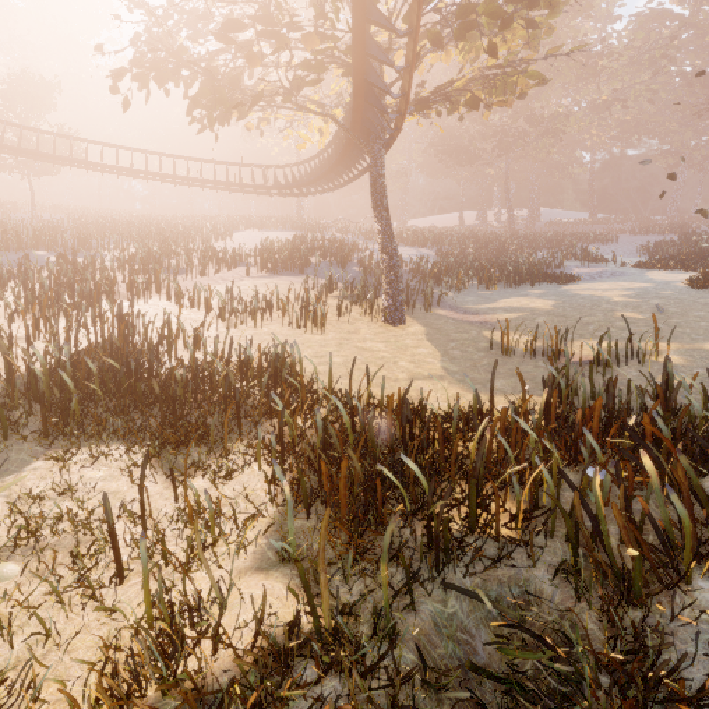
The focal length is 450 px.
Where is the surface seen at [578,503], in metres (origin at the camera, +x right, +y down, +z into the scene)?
(2.30, 1.52, 4.99)

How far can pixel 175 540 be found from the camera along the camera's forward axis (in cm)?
592

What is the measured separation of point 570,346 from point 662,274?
1542 centimetres

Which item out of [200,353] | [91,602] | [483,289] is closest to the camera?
[91,602]

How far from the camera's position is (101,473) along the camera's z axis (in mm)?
7112

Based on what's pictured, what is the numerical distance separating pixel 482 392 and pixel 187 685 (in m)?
8.26

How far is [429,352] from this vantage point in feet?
44.0

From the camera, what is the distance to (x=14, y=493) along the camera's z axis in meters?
6.48

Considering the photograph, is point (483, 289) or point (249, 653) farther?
point (483, 289)

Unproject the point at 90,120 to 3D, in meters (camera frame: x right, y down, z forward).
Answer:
(-37.50, -33.15, 58.00)

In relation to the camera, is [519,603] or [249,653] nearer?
[249,653]

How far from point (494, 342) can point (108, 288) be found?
42.4 ft

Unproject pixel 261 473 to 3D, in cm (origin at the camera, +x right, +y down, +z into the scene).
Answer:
(-154, 192, 738)

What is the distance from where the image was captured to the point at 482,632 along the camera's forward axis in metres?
5.01

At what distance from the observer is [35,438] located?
7510 mm

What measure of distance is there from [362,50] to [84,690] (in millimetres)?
12861

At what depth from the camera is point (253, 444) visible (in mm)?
7922

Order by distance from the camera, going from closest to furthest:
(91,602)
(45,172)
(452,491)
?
(91,602) → (452,491) → (45,172)

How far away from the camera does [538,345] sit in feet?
46.4

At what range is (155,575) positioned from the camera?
5.36 metres

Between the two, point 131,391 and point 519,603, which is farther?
point 131,391

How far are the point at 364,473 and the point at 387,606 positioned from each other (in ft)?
9.19

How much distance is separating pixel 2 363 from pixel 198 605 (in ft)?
30.0
